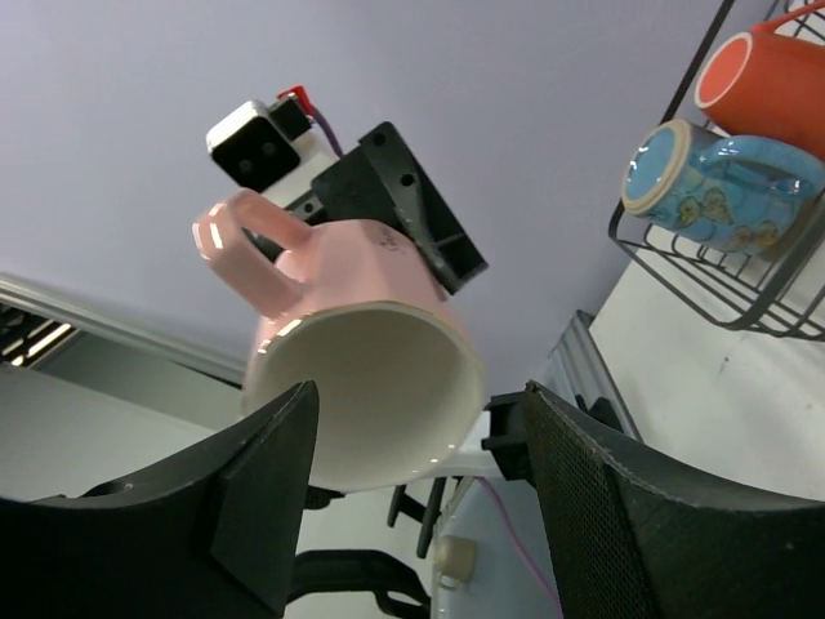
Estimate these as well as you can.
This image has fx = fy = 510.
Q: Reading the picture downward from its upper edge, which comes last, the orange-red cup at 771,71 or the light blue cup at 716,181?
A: the light blue cup
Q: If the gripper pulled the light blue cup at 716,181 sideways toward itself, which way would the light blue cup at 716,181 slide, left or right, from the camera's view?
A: left
